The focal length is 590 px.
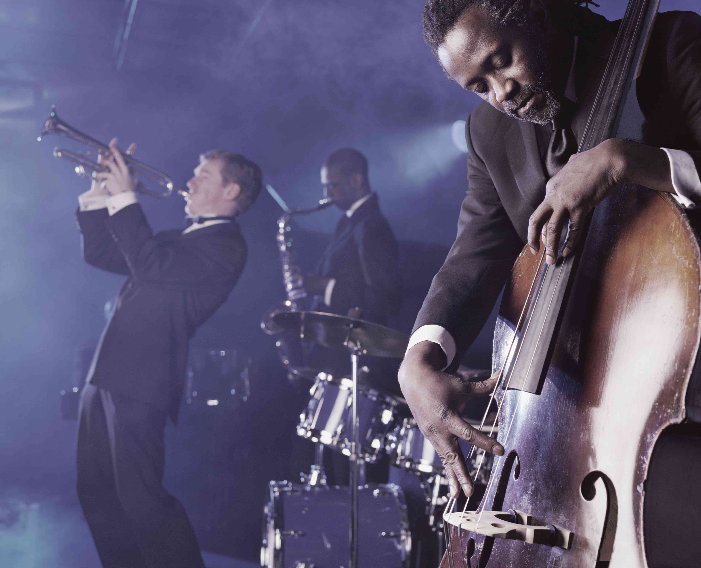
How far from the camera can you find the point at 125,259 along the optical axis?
155 inches

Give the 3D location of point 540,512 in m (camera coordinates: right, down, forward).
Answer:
(0.25, 0.30, 0.79)

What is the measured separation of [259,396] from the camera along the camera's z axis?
4.07 metres

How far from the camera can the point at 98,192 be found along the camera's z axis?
400 centimetres

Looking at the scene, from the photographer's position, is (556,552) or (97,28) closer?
(556,552)

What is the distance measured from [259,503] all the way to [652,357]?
3.72 meters

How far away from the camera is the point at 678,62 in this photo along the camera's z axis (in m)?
0.89

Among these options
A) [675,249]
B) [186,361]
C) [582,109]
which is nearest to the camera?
[675,249]

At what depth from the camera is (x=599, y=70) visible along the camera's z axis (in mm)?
1047

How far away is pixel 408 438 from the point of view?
10.9 ft

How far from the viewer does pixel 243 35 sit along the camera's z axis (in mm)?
4477

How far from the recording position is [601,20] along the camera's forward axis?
3.69 ft

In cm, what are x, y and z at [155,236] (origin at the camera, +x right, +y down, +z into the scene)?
(-135, -33, 409)

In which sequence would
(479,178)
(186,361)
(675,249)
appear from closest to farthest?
(675,249) → (479,178) → (186,361)

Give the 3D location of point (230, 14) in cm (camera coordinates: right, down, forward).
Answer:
(-91, -203, 446)

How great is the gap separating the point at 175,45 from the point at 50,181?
4.42 feet

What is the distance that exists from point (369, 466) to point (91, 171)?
2.79 m

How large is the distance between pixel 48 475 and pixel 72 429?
0.32 meters

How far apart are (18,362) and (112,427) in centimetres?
87

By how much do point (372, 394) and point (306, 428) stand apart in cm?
44

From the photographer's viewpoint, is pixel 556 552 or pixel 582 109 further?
pixel 582 109

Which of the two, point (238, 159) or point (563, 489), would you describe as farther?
point (238, 159)

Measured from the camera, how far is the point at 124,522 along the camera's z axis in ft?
11.9
